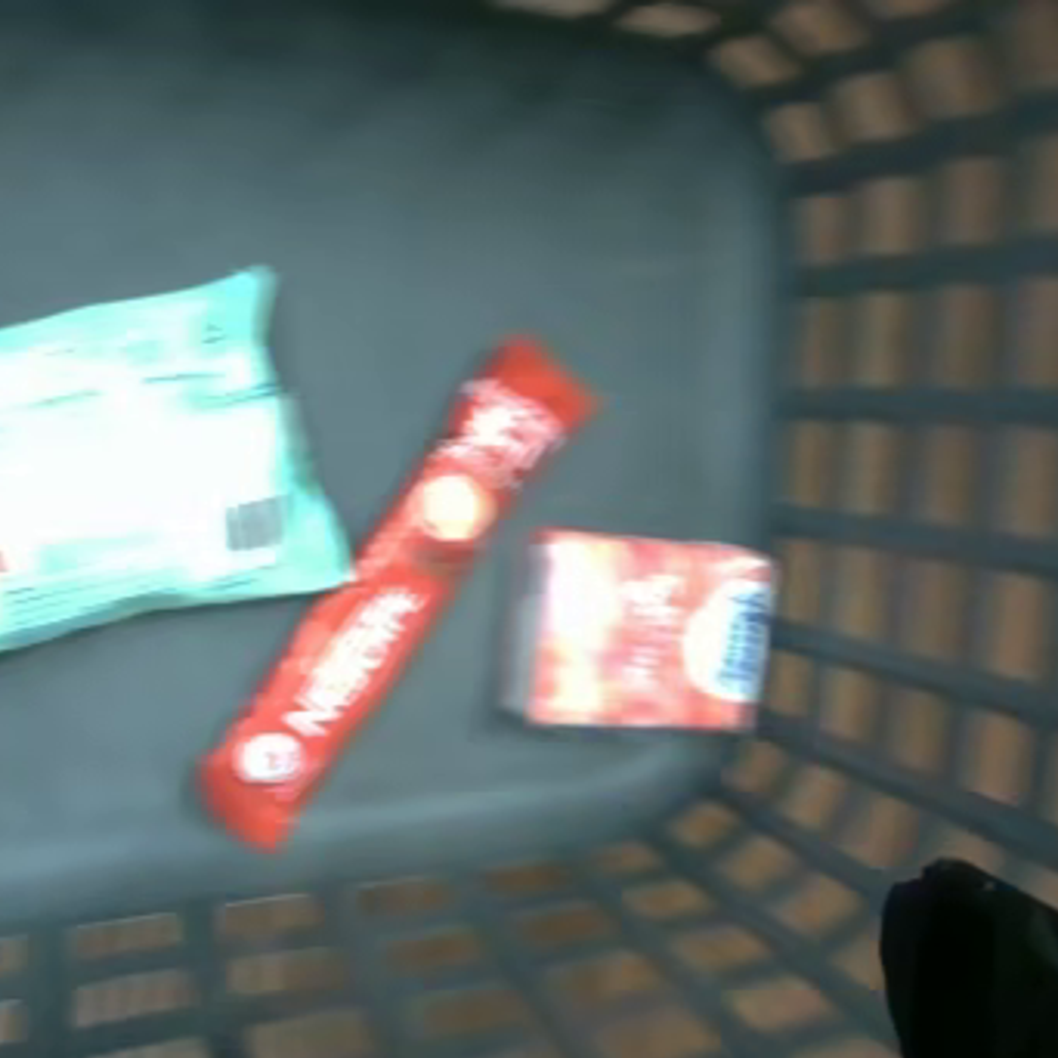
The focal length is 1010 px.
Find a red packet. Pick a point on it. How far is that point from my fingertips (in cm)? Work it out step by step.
Where the fingertips would meet: pixel (418, 913), depth ≈ 9.5 cm
Red packet: pixel (524, 406), depth ≈ 28.2 cm
Forward = object depth − fingertip depth = 28.2 − 9.5 = 18.7 cm
Right of the fingertips ≈ 2.8 cm
Down from the fingertips ≈ -7.6 cm
Straight-line distance = √(forward² + right² + down²) = √(18.7² + 2.8² + (-7.6)²) = 20.4 cm
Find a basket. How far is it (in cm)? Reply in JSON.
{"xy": [1003, 233], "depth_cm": 23.9}
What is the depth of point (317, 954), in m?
0.24
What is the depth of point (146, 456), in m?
0.24
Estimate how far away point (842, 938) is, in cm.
25.2
